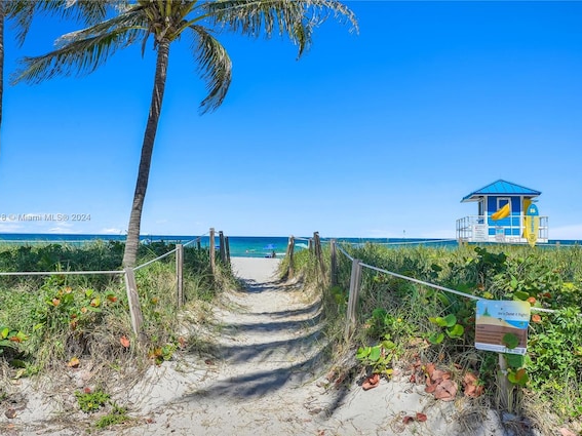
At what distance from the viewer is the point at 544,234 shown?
2199cm

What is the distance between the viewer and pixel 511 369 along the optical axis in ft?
11.8

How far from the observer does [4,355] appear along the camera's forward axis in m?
4.78

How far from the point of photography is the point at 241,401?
4.70 metres

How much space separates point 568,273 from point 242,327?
15.5ft

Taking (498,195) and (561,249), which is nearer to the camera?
(561,249)

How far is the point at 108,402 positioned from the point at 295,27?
7286 millimetres

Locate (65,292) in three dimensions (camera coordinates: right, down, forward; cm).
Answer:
(-259, 86, 526)

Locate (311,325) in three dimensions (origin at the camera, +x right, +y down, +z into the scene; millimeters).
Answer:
(325, 1714, 7311)

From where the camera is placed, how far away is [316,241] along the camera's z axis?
409 inches

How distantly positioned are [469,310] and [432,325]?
47 centimetres

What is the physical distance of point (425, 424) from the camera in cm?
387

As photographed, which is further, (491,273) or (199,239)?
(199,239)

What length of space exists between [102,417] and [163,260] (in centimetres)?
434

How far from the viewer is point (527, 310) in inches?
135

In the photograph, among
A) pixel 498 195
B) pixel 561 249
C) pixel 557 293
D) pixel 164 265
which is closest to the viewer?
pixel 557 293

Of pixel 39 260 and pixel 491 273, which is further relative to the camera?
pixel 39 260

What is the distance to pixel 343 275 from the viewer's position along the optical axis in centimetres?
755

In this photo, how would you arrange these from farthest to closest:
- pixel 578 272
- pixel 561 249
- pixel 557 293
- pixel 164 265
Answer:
1. pixel 561 249
2. pixel 164 265
3. pixel 578 272
4. pixel 557 293

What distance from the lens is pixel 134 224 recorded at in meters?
8.15

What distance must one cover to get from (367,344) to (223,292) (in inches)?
195

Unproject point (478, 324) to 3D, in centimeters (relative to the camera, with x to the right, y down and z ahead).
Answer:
(147, 84, 361)

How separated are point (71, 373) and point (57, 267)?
222 centimetres
